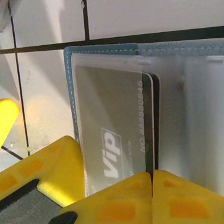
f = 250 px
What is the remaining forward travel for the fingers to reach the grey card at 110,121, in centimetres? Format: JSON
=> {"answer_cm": 2.4}
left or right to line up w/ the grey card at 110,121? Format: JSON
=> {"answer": "left"}
